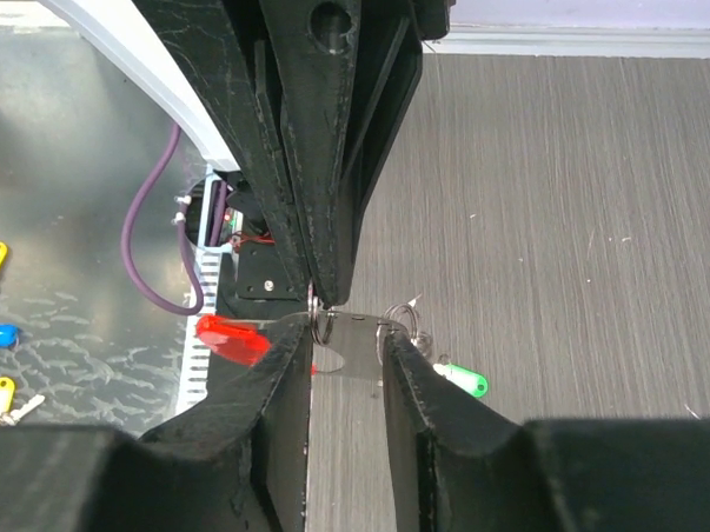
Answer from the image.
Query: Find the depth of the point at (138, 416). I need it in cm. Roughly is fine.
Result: 49 cm
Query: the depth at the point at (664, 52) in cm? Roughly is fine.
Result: 63 cm
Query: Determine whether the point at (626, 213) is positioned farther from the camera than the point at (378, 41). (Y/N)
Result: Y
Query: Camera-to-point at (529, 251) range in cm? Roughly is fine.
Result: 54 cm
